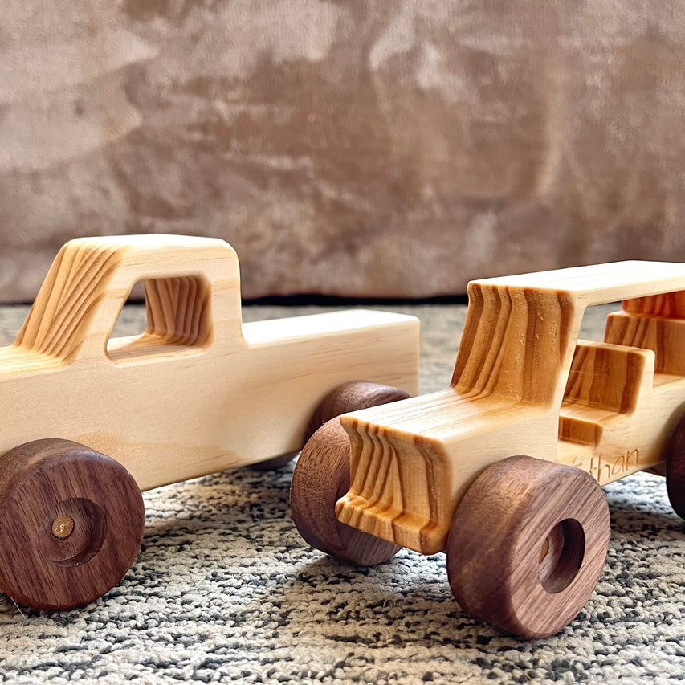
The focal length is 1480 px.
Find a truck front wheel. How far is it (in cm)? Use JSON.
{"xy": [55, 523], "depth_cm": 45.3}
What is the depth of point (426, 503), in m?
0.433
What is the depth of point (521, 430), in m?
0.445
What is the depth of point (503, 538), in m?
0.413
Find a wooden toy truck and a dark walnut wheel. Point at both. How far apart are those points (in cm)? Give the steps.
Wooden toy truck: at (107, 412), depth ≈ 48.4 cm
Dark walnut wheel: at (529, 544), depth ≈ 41.7 cm
Gap across the image ≈ 13.5 cm
Depth gap = 48.4 − 41.7 = 6.7 cm
Total distance = √(gap across the image² + depth gap²) = √(13.5² + 6.7²) = 15.1 cm
